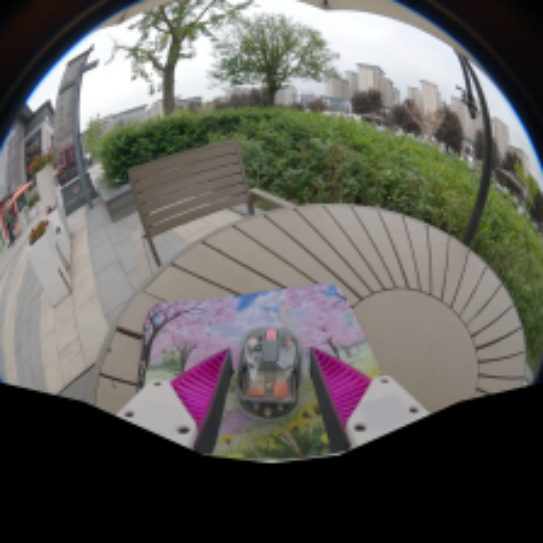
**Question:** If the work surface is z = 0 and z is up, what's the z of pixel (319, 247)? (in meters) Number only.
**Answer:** 0.000

